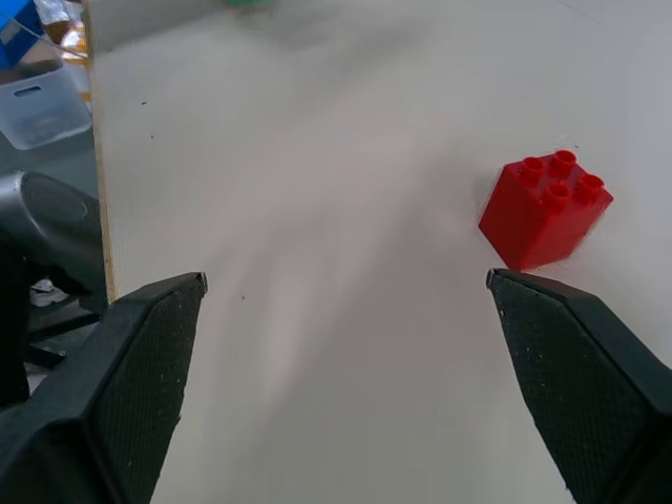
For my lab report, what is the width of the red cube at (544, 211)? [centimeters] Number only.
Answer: 4.8
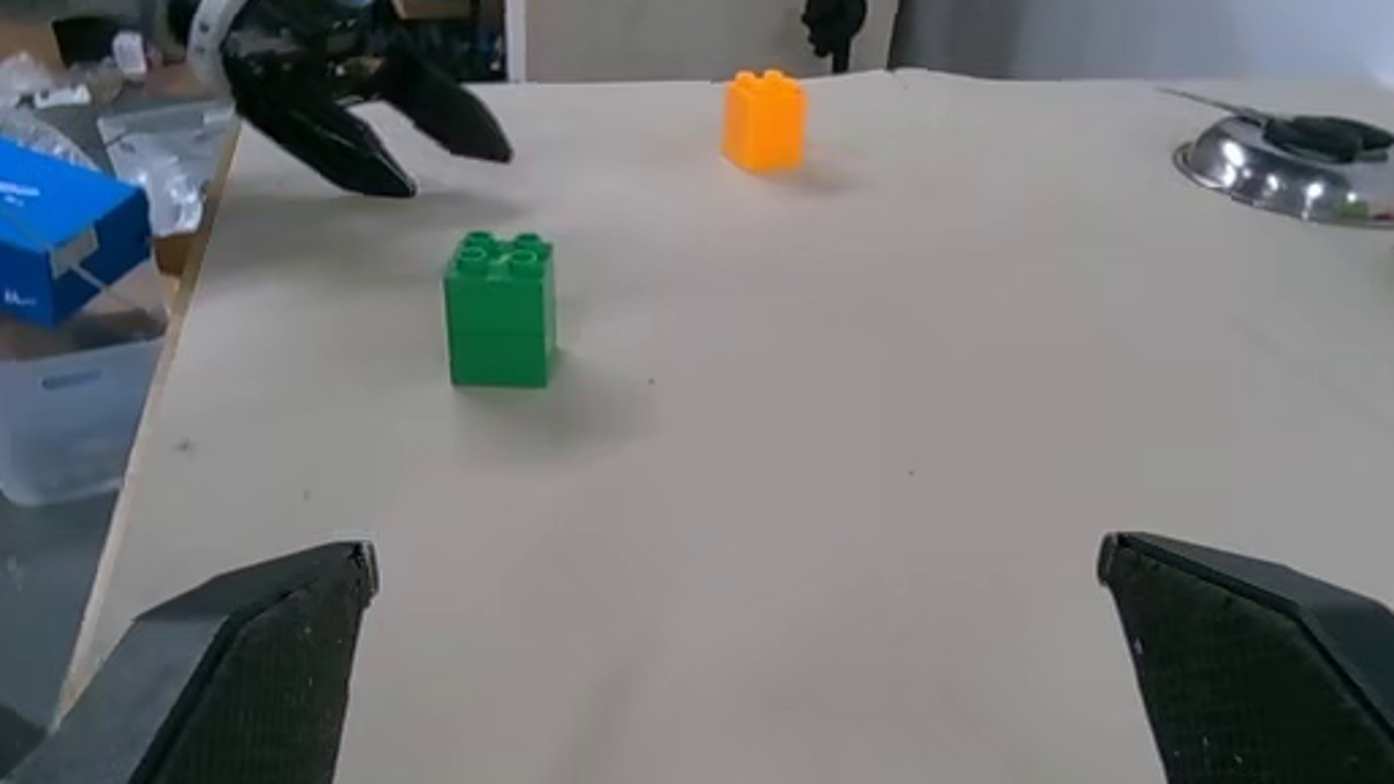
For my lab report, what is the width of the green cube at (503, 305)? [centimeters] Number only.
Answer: 3.4
